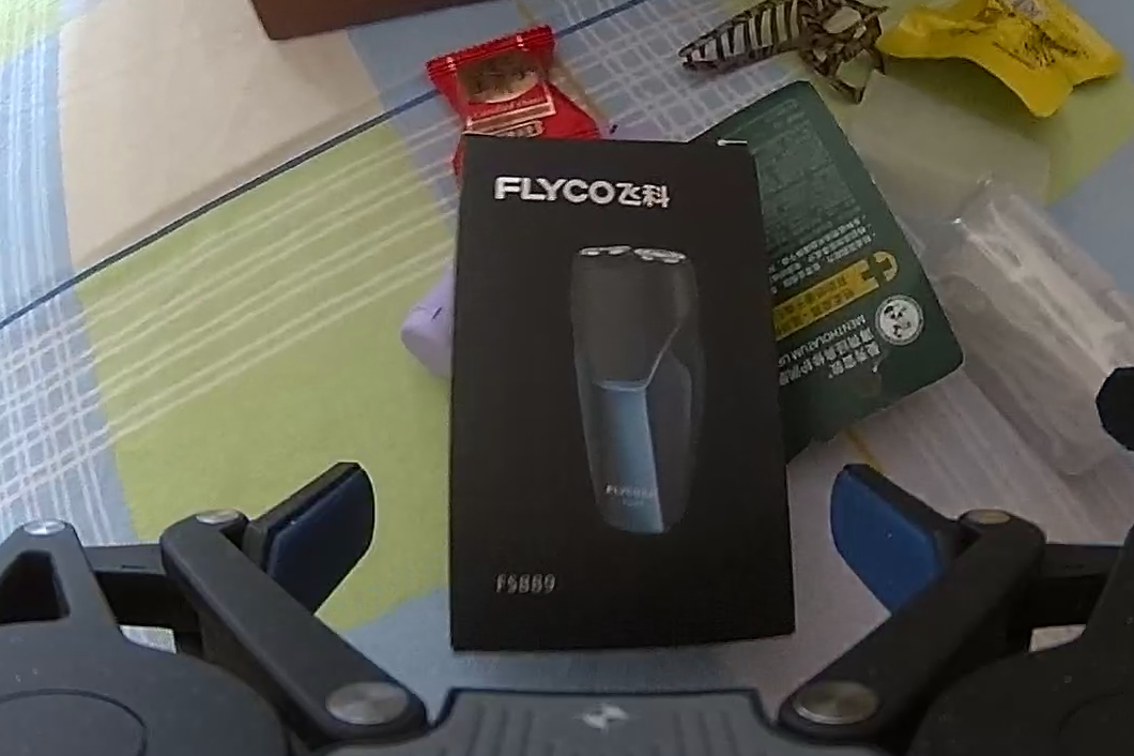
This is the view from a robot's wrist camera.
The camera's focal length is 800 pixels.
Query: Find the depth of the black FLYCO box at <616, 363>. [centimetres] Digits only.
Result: 18.5
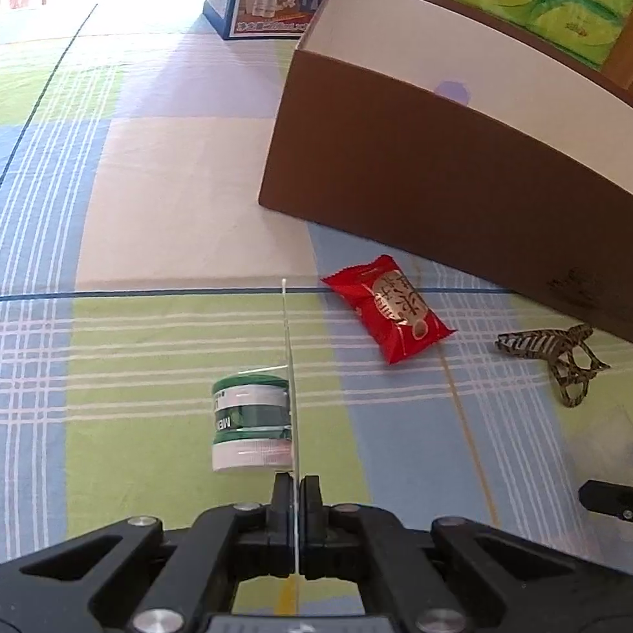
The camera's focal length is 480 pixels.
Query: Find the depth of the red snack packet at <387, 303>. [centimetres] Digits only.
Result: 27.3
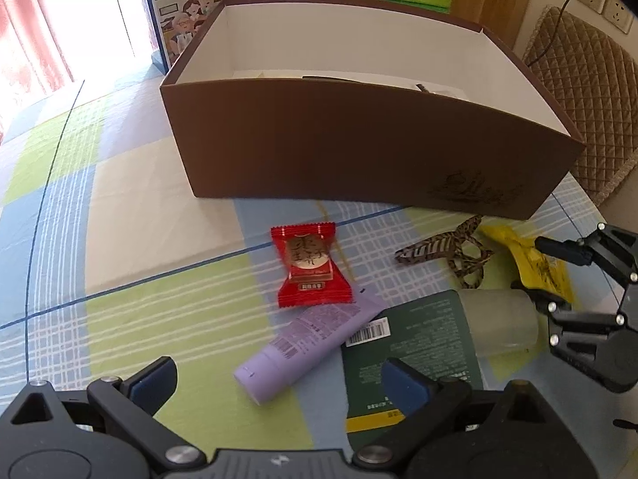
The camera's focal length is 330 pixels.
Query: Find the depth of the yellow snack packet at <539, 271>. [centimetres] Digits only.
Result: 21.9
